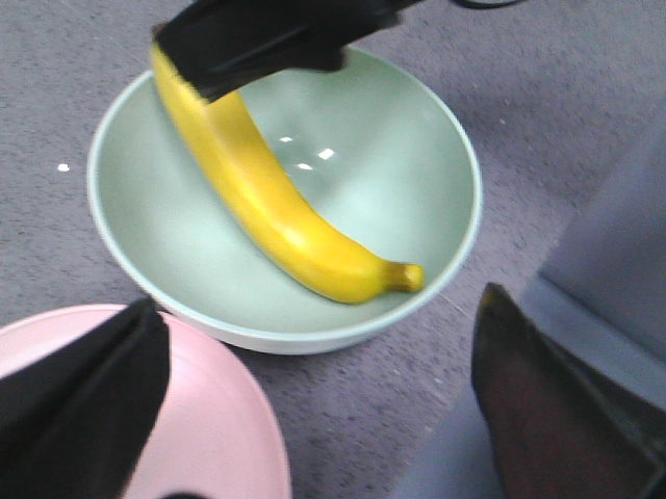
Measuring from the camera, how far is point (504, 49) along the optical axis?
1.588ft

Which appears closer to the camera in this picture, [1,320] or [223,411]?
[223,411]

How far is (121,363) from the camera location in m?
0.086

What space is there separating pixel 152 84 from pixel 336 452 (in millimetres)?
226

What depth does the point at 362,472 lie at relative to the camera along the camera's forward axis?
0.269 meters

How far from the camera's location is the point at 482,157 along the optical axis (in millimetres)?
404

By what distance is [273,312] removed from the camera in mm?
296

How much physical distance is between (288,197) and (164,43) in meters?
0.108

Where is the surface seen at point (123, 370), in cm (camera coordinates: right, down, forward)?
(-3.6, 2.4, 8.7)

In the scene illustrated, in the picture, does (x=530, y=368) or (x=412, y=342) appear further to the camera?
(x=412, y=342)

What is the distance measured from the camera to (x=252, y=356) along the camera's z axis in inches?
11.62

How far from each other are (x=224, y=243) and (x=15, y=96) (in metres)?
0.214

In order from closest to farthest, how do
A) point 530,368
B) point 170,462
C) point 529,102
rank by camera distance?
1. point 530,368
2. point 170,462
3. point 529,102

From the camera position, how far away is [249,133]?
0.285 metres

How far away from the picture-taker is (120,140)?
10.80 inches

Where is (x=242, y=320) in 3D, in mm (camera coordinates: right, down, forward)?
(-50, 52, 283)

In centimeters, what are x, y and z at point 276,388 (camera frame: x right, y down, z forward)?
(-3.2, 9.1, 28.7)

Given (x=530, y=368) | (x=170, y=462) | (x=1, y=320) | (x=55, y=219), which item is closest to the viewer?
(x=530, y=368)

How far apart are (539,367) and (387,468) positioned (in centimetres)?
21.1

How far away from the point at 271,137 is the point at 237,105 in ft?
0.228

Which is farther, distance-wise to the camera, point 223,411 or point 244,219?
point 244,219

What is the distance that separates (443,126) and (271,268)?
0.438ft

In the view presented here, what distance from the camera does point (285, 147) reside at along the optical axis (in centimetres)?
35.4
